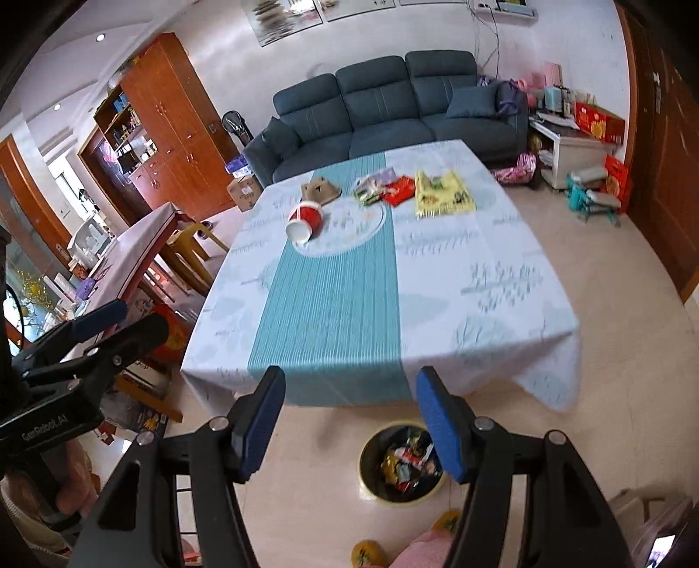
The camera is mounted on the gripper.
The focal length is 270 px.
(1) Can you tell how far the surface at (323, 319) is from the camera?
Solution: roughly 38.6 cm
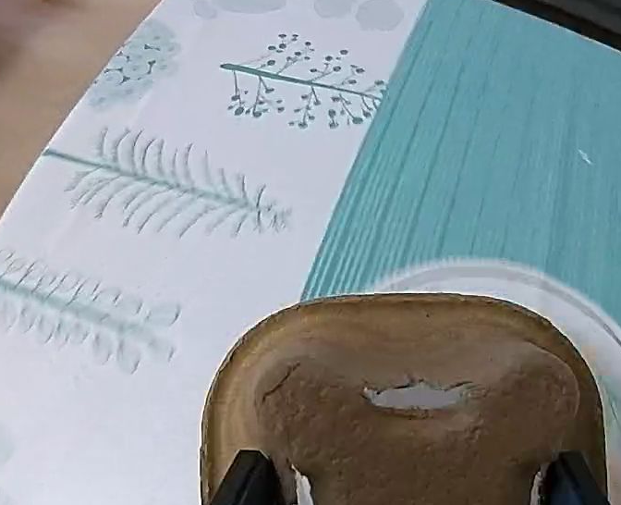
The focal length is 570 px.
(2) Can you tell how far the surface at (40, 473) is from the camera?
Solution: roughly 22.0 cm
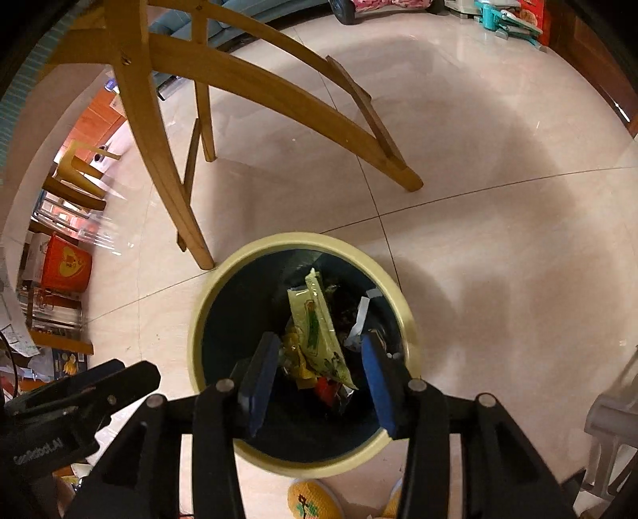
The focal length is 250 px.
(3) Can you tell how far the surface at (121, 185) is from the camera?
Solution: roughly 94.0 cm
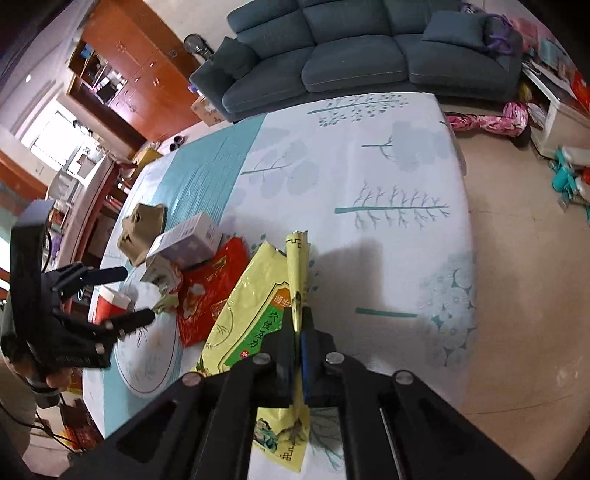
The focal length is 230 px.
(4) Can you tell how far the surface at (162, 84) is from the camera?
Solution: roughly 153.5 cm
